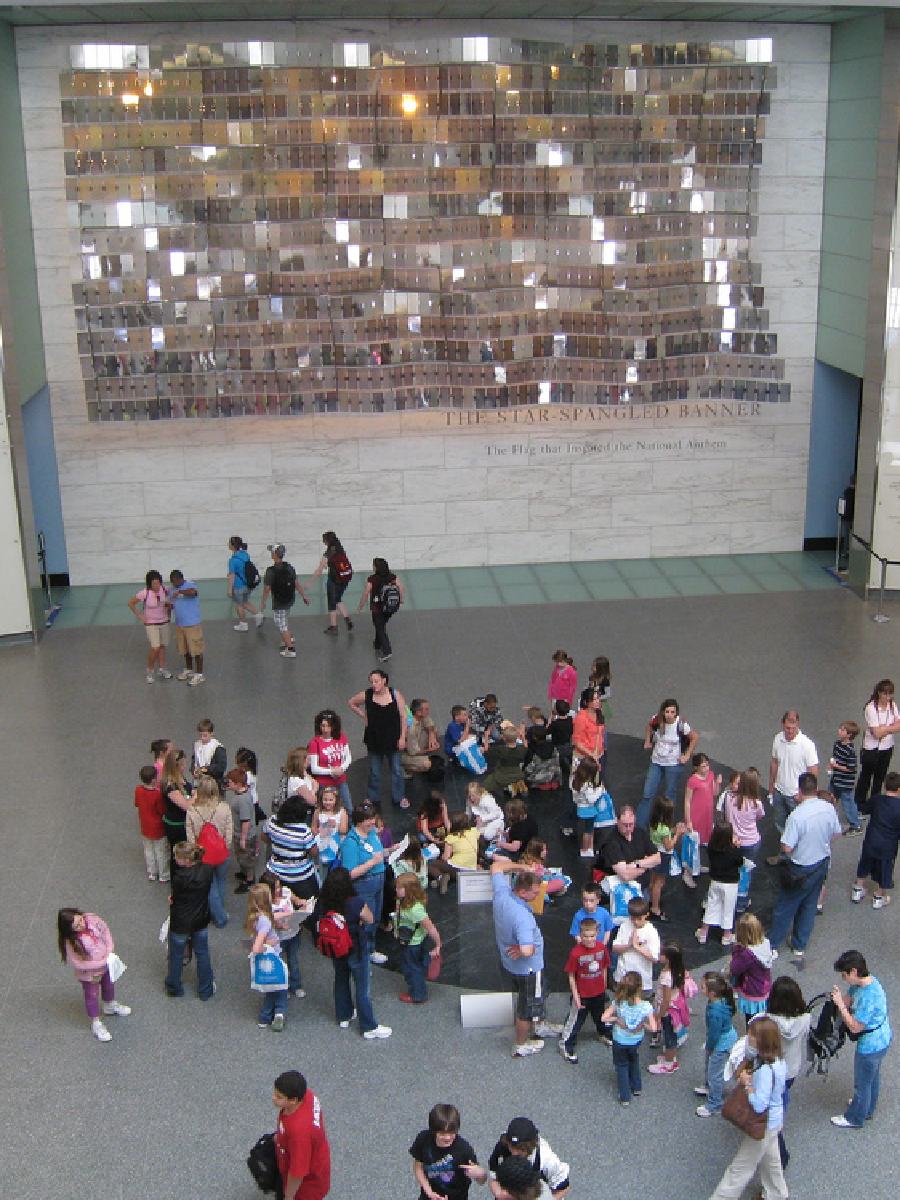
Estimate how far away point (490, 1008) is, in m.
8.578
